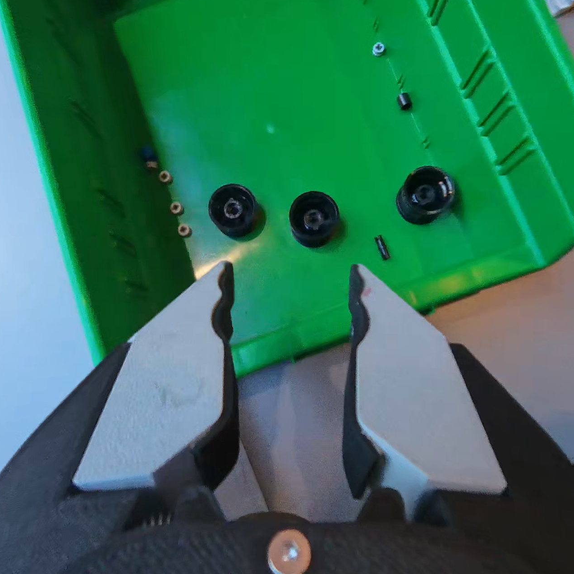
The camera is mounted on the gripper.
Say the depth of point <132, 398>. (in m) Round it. 0.08 metres
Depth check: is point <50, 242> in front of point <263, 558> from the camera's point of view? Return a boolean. false
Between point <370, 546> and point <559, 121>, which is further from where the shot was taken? point <559, 121>
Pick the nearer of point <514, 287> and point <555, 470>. point <555, 470>
